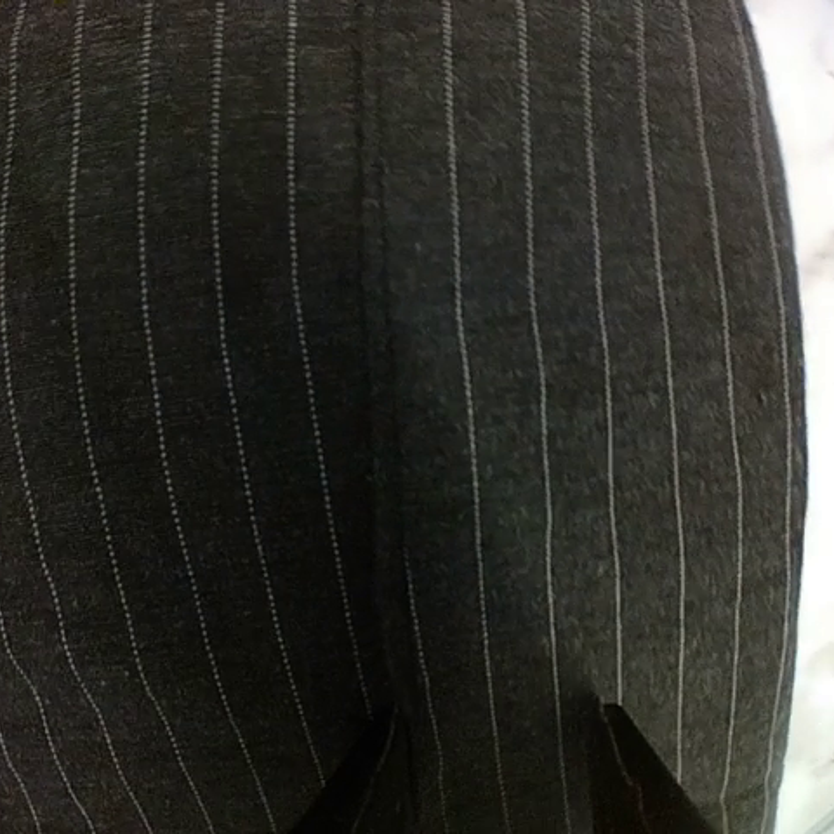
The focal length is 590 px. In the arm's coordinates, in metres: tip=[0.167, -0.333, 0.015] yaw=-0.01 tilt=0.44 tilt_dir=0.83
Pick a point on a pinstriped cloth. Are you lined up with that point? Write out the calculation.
Pinstriped cloth: pixel (367, 330)
Where the gripper would land: (486, 705)
Offset right in the image ≈ -0.018 m
Offset up in the image ≈ 0.069 m
Image right, in the arm's axes = (cos(yaw), sin(yaw)) = (cos(-0.01), sin(-0.01)) = (1.000, -0.010)
Image up, in the arm's axes = (-sin(yaw), cos(yaw)) = (0.010, 1.000)
Move = offset right * image right + offset up * image up = -0.018 * (1.000, -0.010) + 0.069 * (0.010, 1.000) = (-0.017, 0.069) m
Goal = tip + move = (0.167, -0.333) + (-0.017, 0.069) = (0.150, -0.264) m
Length of the move = sqrt((-0.017)^2 + 0.069^2) = 0.071 m
Lined up (within 0.02 m)? 0.071 >= 0.02, so no
